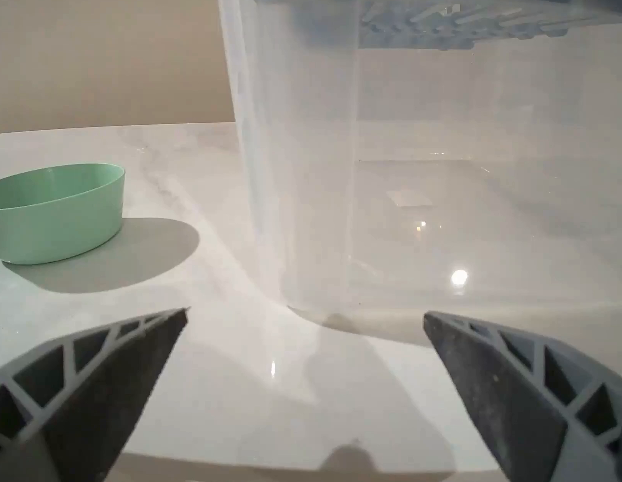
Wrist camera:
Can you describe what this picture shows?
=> A gripper's two dark jaws reach over a pale, glossy surface holding a green bowl and a large see-through plastic container.
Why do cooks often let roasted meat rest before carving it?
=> Resting helps the meat hold on to its juices when it is cut.
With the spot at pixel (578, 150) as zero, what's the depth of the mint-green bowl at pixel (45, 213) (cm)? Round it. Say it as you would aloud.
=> seven centimetres
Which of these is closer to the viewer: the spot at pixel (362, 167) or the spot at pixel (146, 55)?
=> the spot at pixel (362, 167)
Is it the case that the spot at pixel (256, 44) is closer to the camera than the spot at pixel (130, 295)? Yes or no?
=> yes
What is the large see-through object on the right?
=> It is a clear plastic container.
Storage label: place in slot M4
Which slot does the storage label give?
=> The label gives slot M4.
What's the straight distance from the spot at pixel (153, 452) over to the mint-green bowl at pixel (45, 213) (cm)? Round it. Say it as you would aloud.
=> seventeen centimetres
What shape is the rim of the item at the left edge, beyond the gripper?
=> Round
